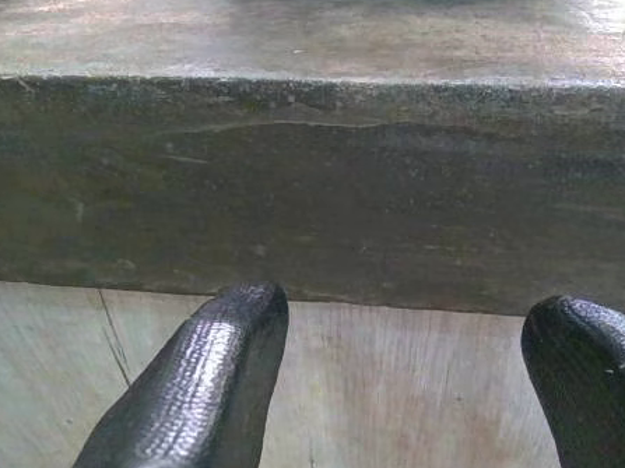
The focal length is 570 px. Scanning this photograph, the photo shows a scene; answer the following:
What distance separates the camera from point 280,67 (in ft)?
0.493

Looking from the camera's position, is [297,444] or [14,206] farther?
[297,444]

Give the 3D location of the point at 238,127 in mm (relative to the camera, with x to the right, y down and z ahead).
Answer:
(-19, -28, 154)

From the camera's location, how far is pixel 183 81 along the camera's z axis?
149 millimetres

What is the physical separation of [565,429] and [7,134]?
163 mm

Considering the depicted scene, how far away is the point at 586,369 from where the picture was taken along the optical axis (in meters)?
0.077

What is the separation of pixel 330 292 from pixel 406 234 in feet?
0.119

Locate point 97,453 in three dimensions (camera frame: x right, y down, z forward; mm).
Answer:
(-23, 23, 62)

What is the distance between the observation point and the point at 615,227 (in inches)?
5.85

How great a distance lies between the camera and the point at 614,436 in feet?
0.222

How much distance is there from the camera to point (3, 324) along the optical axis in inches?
10.66

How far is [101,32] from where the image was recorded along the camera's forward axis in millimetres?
188

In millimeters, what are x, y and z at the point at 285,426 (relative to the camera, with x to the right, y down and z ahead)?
(-13, 98, 285)

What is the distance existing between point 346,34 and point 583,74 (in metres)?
0.070

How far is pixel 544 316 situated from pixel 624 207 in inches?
2.75

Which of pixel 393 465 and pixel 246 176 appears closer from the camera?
pixel 246 176

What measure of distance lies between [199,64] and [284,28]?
3.5 cm

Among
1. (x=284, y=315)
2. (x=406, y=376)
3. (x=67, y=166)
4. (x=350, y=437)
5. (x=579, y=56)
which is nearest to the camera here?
(x=284, y=315)

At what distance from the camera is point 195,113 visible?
15.4cm

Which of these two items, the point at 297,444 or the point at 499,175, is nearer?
the point at 499,175

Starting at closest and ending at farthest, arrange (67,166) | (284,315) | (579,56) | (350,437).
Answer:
(284,315), (579,56), (67,166), (350,437)

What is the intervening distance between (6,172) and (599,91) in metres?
0.167

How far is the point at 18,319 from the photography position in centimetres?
26.5
